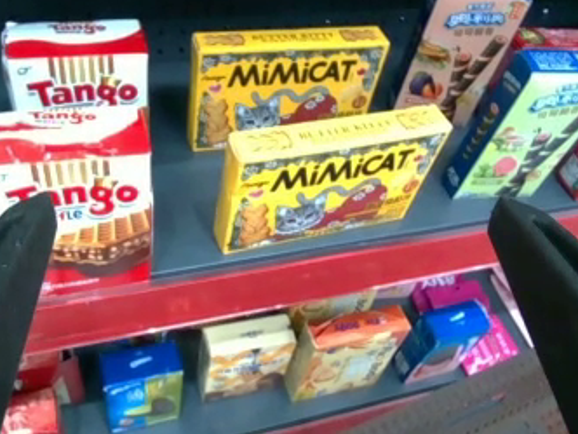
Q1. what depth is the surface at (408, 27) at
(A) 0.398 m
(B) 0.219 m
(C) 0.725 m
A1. C

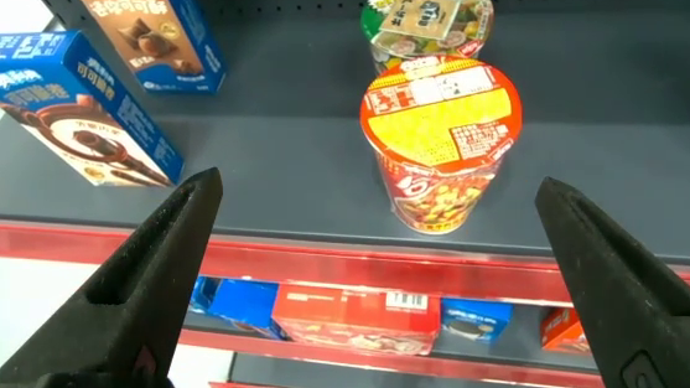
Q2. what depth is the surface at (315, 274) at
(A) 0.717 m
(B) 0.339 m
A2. B

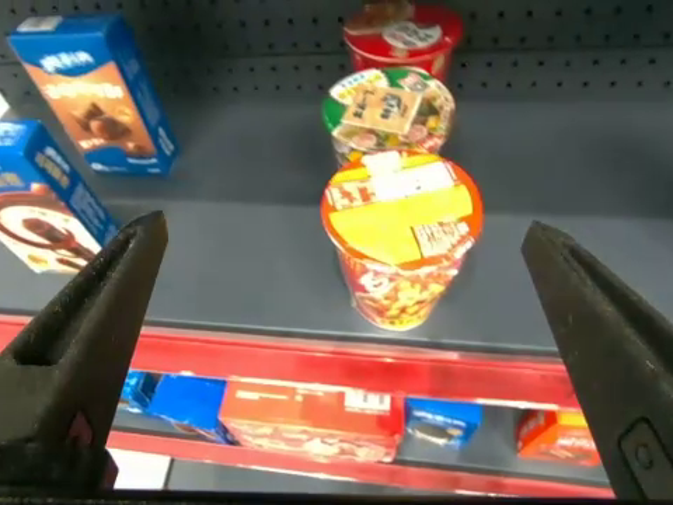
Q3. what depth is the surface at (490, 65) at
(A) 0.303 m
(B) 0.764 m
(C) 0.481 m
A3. C

